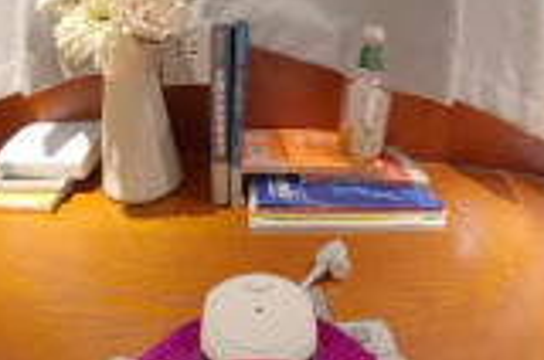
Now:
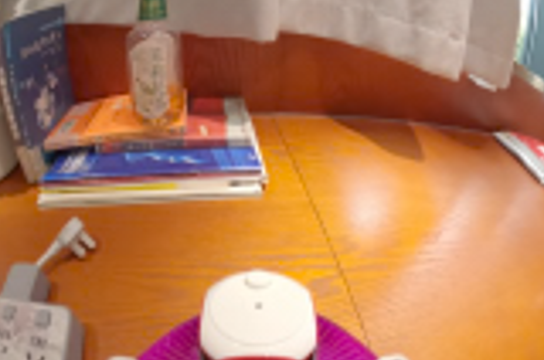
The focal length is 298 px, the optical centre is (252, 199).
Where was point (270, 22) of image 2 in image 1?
[452, 90]
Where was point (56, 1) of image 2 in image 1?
[236, 18]
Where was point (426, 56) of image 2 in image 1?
[530, 122]
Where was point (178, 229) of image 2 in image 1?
[404, 253]
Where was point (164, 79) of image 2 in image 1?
[382, 125]
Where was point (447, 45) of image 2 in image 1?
[542, 115]
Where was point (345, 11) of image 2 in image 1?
[472, 80]
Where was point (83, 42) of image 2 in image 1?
[262, 69]
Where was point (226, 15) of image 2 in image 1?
[420, 78]
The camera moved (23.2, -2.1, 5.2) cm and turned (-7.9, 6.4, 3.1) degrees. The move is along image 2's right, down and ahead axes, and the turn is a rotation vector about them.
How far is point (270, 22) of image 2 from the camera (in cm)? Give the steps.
Match in image 1: (452, 90)
Lens distortion: too large to triangulate
Estimated depth ≈ 30.2 cm
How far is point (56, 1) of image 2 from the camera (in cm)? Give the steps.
Match in image 1: (236, 18)
Lens distortion: too large to triangulate
Estimated depth ≈ 31.1 cm
